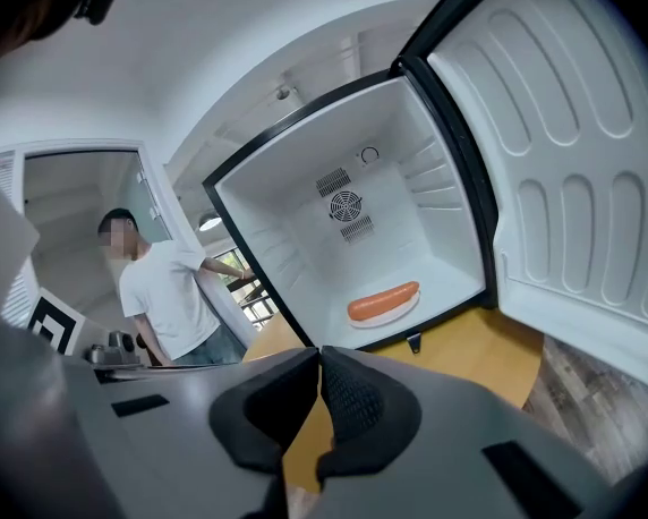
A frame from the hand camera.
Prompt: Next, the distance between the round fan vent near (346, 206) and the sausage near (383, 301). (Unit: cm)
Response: 27.2

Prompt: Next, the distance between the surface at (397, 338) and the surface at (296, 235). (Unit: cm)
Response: 37.9

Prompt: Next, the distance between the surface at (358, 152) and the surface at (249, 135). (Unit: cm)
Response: 318.1

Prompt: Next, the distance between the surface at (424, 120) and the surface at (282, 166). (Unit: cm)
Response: 28.0

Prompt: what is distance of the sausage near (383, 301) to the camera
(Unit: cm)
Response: 37.1

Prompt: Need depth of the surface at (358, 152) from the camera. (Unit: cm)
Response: 42.1

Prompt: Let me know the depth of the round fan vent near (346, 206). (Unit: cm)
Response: 46.5

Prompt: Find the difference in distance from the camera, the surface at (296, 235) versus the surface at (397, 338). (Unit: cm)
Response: 17.2

